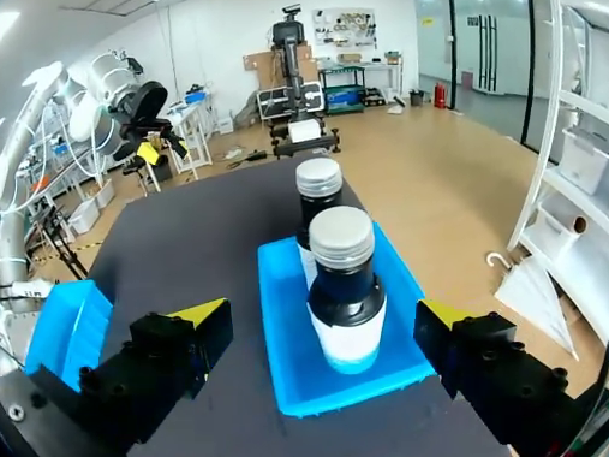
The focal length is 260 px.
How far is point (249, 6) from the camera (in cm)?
283.0
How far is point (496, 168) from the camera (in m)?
2.091
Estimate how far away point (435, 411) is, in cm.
19.7
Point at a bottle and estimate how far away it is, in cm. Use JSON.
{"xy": [346, 297], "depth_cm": 16.8}
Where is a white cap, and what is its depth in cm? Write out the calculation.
Position in the image: (341, 235)
Edge pixels: (309, 238), (374, 238)
Apparent span = 374 - 309 = 65 px
Real span ~ 3.8 cm
Depth = focal length * real span / apparent span = 260 * 3.8 / 65 = 15.2 cm
